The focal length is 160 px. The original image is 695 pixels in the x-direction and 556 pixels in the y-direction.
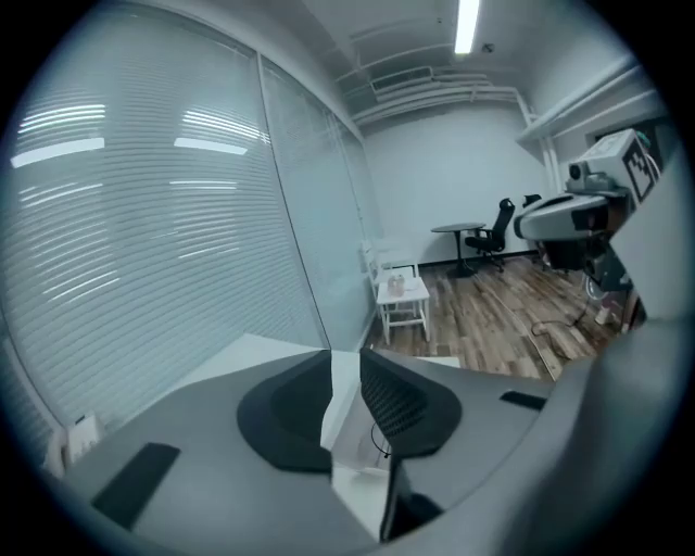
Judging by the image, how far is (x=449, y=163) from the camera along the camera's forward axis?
83.61 inches

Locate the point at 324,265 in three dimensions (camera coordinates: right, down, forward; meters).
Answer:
(-0.145, -0.059, 1.019)

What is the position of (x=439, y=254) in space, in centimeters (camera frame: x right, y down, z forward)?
(160.9, -35.3, 262.5)

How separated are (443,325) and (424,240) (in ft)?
5.709

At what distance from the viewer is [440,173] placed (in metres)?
2.223

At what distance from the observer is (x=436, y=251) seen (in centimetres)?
263.1

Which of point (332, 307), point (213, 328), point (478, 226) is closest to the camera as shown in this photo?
point (213, 328)

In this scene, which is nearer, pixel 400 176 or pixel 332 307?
pixel 332 307

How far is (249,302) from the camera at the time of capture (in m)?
0.550

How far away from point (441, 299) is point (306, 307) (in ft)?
5.272

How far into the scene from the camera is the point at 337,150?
1410 mm

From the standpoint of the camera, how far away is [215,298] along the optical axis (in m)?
0.439

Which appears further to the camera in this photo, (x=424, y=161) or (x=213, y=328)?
(x=424, y=161)

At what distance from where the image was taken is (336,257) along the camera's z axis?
1.164 metres

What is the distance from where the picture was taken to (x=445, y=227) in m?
2.222

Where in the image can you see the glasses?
(377, 439)

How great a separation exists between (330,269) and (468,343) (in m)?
1.202

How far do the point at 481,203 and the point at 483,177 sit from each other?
17.67 inches
